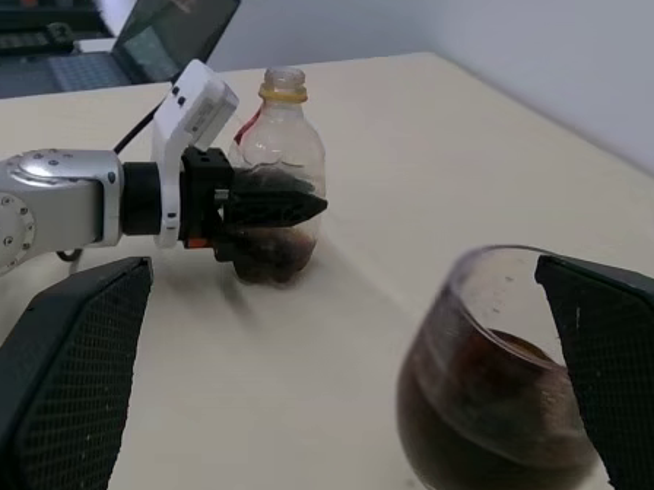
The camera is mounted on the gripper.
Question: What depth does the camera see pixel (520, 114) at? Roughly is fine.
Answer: 75 cm

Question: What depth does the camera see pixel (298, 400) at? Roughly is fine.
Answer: 35 cm

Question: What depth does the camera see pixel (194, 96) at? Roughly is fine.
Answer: 34 cm

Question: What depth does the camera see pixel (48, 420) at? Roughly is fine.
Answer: 6 cm

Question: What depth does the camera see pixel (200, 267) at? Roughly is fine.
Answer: 43 cm

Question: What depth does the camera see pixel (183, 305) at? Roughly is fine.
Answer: 40 cm

